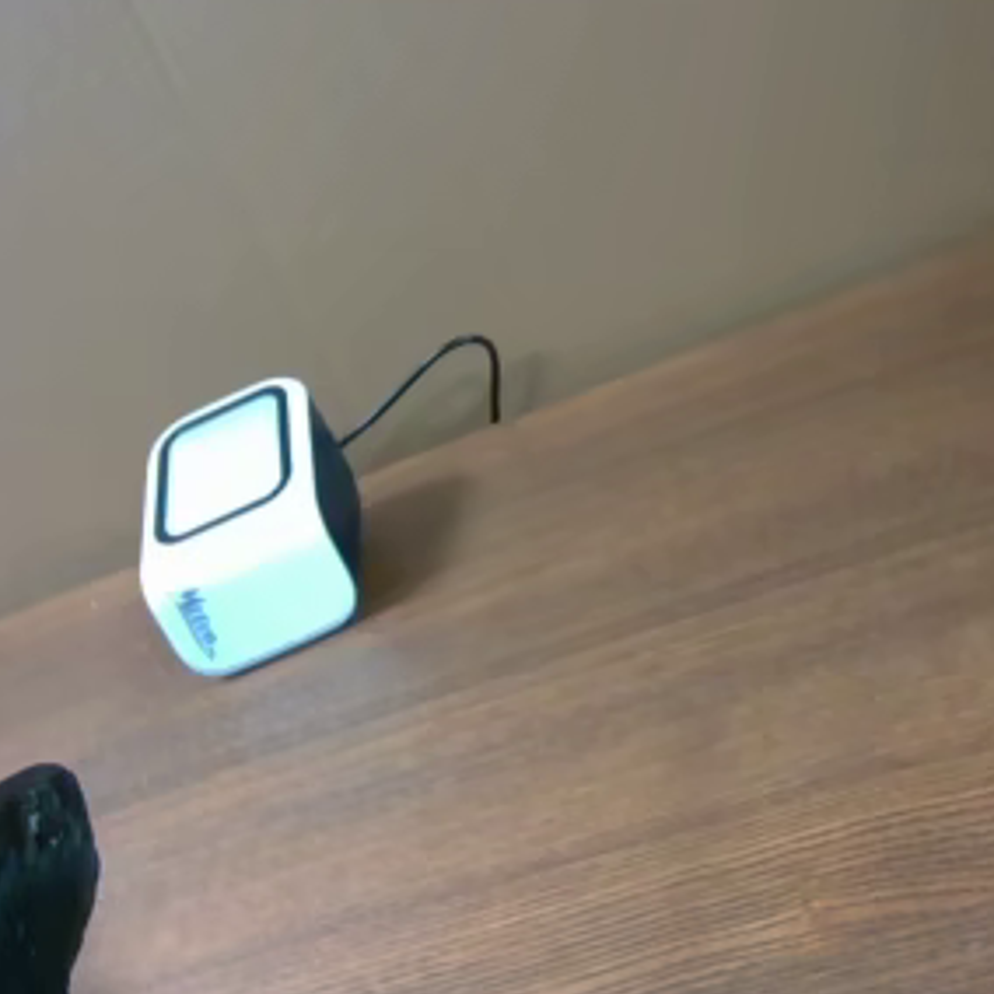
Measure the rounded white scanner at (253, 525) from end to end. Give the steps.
Physical size ~ 10.0 cm
Edges: (142, 573), (351, 483)
Size in pixels = sqrt((351 - 142)**2 + (573 - 483)**2) = 228 px
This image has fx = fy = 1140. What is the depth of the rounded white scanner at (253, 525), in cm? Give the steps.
Distance from the camera = focal length * physical size / size in pixels = 1140 * 10.0 / 228 = 50.0 cm
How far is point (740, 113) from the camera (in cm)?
59.4
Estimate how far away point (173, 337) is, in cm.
64.3
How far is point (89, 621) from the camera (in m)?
0.65
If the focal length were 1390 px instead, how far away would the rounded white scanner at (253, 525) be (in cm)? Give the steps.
Distance from the camera = focal length * physical size / size in pixels = 1390 * 10.0 / 228 = 61.0 cm
